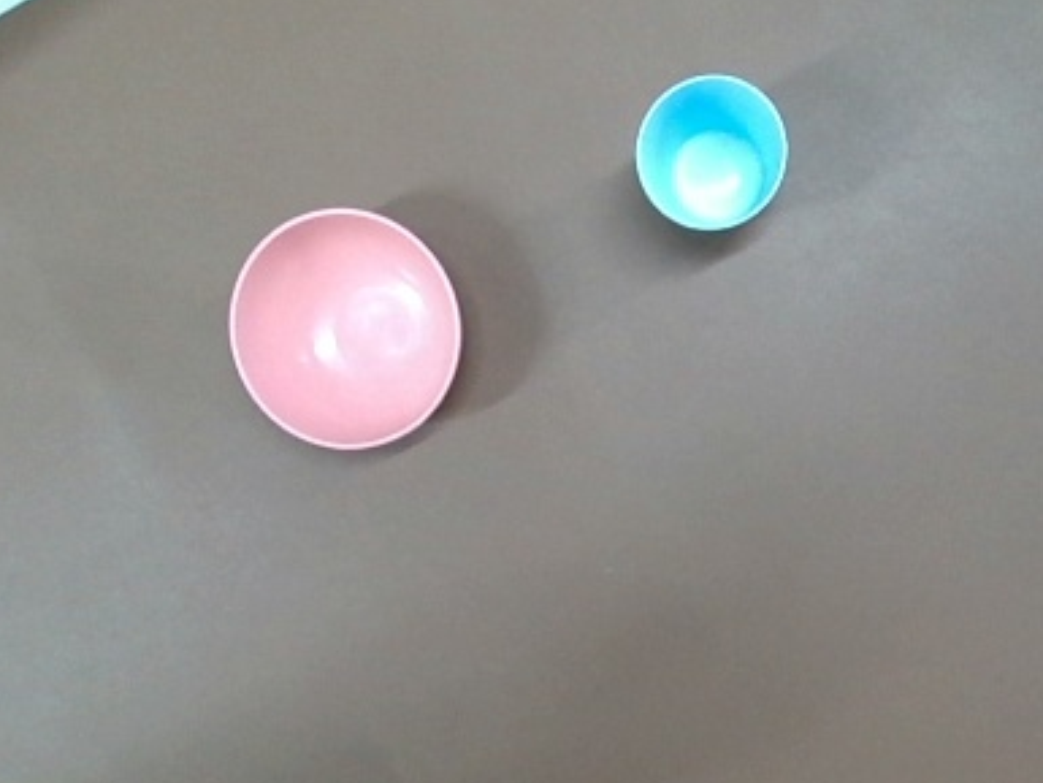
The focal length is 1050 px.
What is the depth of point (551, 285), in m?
0.632
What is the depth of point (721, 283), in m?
0.623
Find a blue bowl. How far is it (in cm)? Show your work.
Location: (711, 139)
Edge pixels: (635, 153), (786, 153)
Apparent size = 786 - 635 = 151 px
Actual size ~ 8.4 cm
Depth = focal length * actual size / apparent size = 1050 * 8.4 / 151 = 58.4 cm
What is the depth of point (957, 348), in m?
0.615
